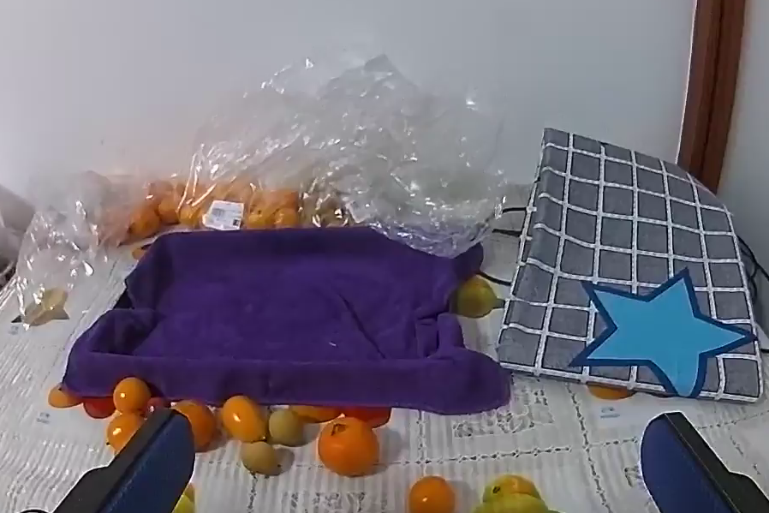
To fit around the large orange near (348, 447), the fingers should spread 4 cm.
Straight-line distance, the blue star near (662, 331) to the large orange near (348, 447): 29 cm.
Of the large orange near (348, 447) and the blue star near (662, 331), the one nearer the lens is the large orange.
